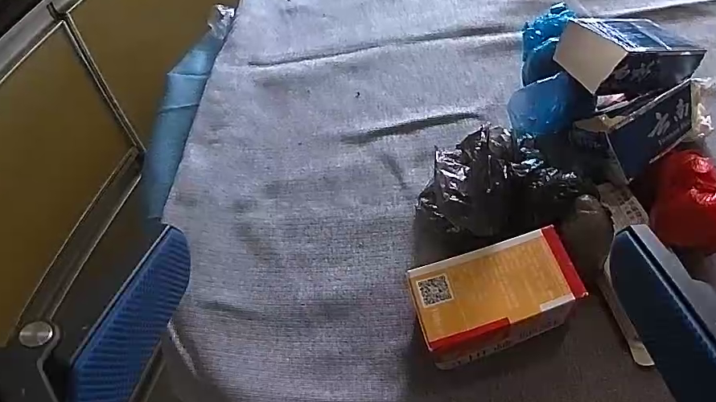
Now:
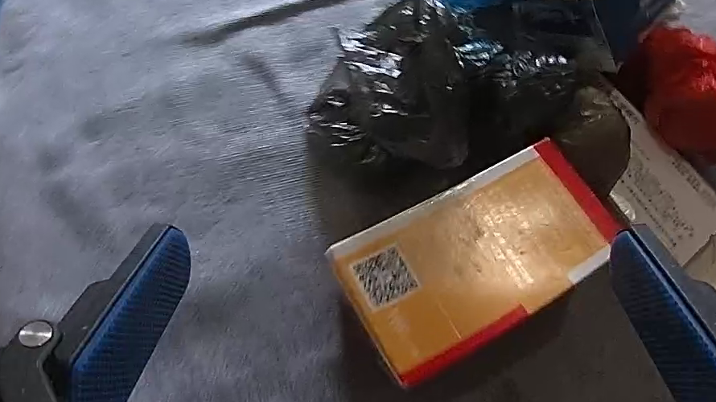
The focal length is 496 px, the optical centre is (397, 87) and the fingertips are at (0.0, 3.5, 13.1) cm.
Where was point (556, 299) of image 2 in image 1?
[529, 318]
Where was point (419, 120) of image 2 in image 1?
[470, 207]
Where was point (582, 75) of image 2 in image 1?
[581, 188]
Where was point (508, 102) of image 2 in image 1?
[533, 201]
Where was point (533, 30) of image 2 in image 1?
[578, 151]
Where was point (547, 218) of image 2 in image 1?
[537, 272]
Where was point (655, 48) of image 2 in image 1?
[664, 167]
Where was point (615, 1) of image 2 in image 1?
[626, 134]
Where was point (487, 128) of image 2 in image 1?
[521, 215]
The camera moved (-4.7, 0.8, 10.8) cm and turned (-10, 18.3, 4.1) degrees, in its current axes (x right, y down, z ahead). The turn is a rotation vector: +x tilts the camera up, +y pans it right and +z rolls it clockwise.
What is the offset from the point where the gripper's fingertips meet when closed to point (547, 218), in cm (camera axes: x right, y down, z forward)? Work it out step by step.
Match in image 1: (537, 272)
Lens distortion: large, but it has little effect on this depth
With the camera's turn undone = (537, 272) rotated by (10, -18.3, -4.1) degrees = (381, 169)
Parallax in x = 381 - 547 = -166 px
Pixels from centre = 381 - 397 = -16 px
Depth = (focal length × move right - pixels from centre × move ahead) / parallax = (496 × (-4.7) - (-16) × 10.8) / (-166) = (-2331.2 - (-172.8)) / (-166) = -2158.4 / (-166) = 13.0 cm
Right of the camera ≈ 4.2 cm
Down from the camera ≈ 3.6 cm
Offset = (right, down, depth) - fingertips = (4.2, 3.6, 13.0) - (0.0, 3.5, 13.1) = (4.2, 0.1, -0.1) cm
Between the fingers? maybe
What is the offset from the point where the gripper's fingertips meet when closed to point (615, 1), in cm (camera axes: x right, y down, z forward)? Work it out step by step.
Match in image 1: (626, 134)
Lens distortion: large, but it has little effect on this depth
With the camera's turn undone = (626, 134) rotated by (10, -18.3, -4.1) degrees = (453, 37)
Parallax in x = 453 - 615 = -162 px
Pixels from centre = 453 - 397 = 56 px
Depth = (focal length × move right - pixels from centre × move ahead) / parallax = (496 × (-4.7) - 56 × 10.8) / (-162) = (-2331.2 - 604.8) / (-162) = -2936 / (-162) = 18.1 cm
Right of the camera ≈ 8.6 cm
Down from the camera ≈ -3.4 cm
Offset = (right, down, depth) - fingertips = (8.6, -3.4, 18.1) - (0.0, 3.5, 13.1) = (8.6, -6.9, 5.0) cm
Between the fingers? no
